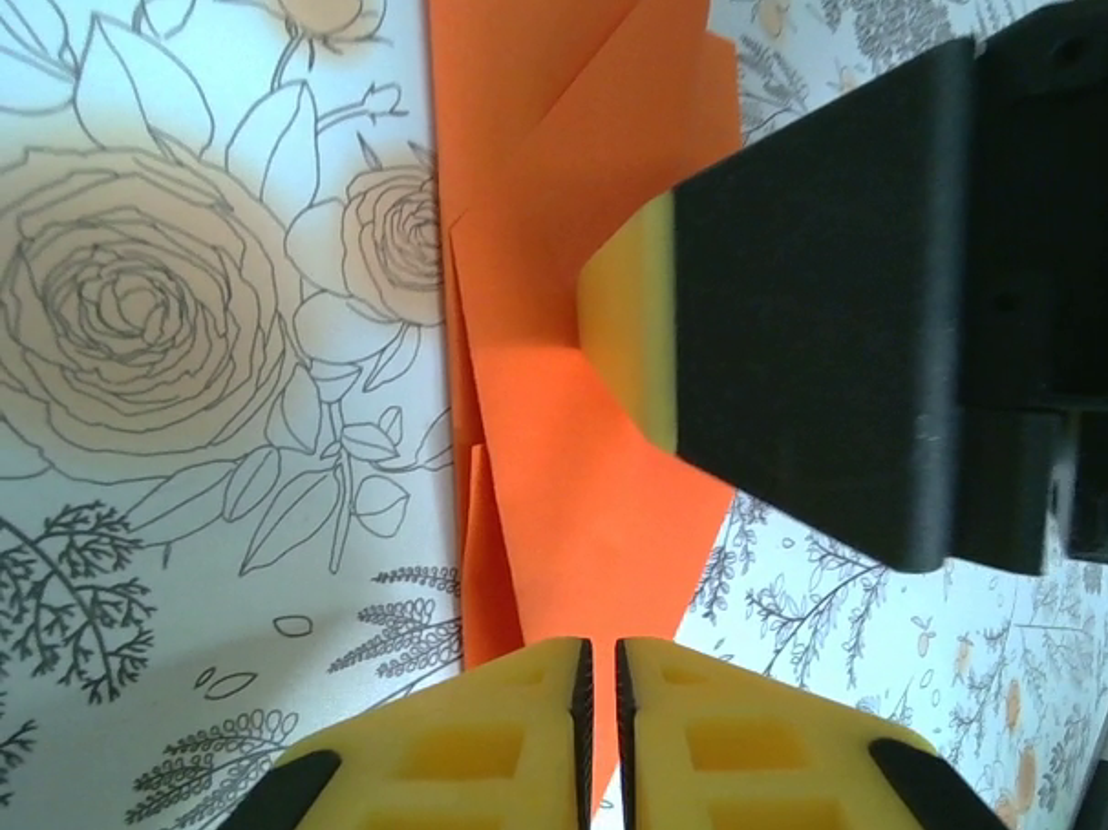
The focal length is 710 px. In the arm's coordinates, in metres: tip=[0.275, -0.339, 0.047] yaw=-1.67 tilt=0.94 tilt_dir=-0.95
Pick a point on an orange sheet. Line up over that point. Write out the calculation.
Orange sheet: pixel (587, 94)
Spot straight below the gripper: (463, 634)
Error right in the image ≈ 0.027 m
Error up in the image ≈ 0.102 m
Image right, in the arm's axes = (cos(yaw), sin(yaw)) = (cos(-1.67), sin(-1.67)) = (-0.099, -0.995)
Image up, in the arm's axes = (-sin(yaw), cos(yaw)) = (0.995, -0.099)
Move = error right × image right + error up × image up = 0.027 × (-0.099, -0.995) + 0.102 × (0.995, -0.099) = (0.099, -0.037) m
Goal = tip + move = (0.275, -0.339) + (0.099, -0.037) = (0.374, -0.376) m
Length of the move = √(0.099² + (-0.037)²) = 0.106 m
Lined up before moving (within 0.02 m)? 0.106 ≥ 0.02, so no
